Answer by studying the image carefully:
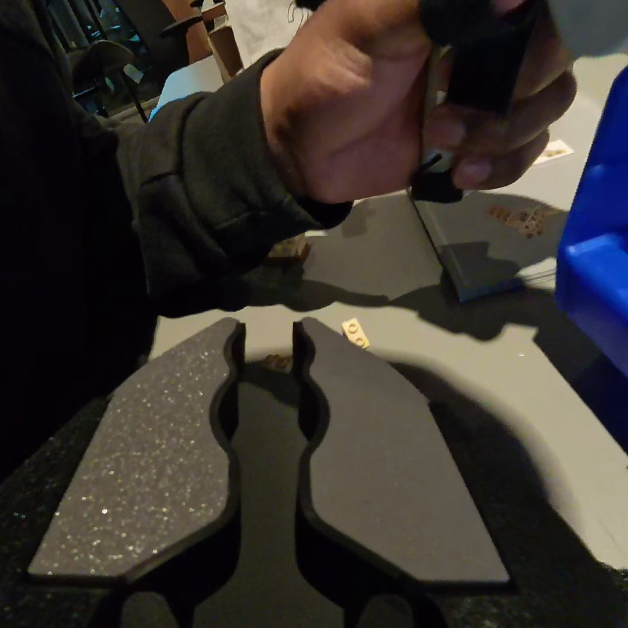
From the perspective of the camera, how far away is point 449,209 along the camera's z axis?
0.30m

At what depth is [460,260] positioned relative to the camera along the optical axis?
25.7 cm

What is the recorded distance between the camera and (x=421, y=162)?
218 millimetres

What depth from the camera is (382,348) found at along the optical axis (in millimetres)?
231

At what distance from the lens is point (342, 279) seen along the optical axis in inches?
11.08

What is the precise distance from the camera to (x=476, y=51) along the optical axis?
0.16 m

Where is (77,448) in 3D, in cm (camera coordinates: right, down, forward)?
(-4.2, 2.4, 7.7)

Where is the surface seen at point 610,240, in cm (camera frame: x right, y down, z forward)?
(9.7, -2.3, 17.1)

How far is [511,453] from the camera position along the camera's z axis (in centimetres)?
17.5

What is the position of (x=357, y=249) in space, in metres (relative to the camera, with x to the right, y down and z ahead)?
(0.025, -0.038, 0.301)

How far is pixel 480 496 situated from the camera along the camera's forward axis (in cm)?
7.6

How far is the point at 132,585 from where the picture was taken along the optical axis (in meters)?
0.06
